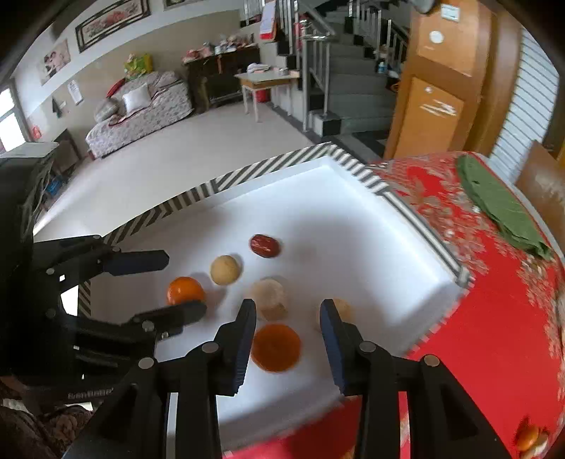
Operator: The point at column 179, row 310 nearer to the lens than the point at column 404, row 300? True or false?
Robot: true
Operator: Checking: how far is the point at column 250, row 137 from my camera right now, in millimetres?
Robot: 1810 mm
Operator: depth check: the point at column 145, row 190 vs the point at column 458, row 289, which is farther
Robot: the point at column 145, row 190
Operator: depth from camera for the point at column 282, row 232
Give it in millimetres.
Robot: 209 mm
